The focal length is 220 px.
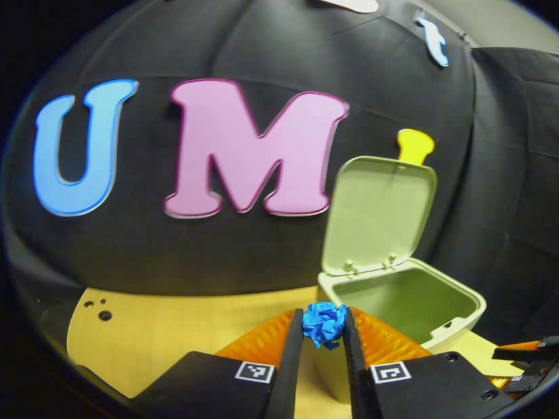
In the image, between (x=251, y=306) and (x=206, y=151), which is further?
(x=251, y=306)

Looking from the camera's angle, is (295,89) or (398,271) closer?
(398,271)

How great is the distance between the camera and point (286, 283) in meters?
0.560

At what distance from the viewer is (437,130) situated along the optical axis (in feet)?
1.693

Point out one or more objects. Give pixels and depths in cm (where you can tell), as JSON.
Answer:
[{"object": "crumpled paper ball", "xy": [324, 323], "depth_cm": 11.7}, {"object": "open bin", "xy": [400, 302]}]

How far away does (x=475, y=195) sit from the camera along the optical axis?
1.916ft

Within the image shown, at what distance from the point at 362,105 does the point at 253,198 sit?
1.156 feet

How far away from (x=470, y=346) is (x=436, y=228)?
0.553 m

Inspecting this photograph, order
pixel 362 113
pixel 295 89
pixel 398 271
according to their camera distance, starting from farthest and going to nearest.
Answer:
pixel 362 113
pixel 295 89
pixel 398 271

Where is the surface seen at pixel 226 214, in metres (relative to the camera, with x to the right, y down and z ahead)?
(-0.112, 0.011, 0.449)

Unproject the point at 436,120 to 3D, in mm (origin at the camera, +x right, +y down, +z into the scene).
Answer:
(479, -332, 502)

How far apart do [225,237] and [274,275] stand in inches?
6.94

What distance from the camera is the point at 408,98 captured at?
1.485 feet

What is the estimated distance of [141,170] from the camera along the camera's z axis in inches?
14.48

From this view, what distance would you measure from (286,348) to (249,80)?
1.543 feet

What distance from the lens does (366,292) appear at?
337 millimetres

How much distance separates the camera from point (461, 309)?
221 mm

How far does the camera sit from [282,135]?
41.3 centimetres
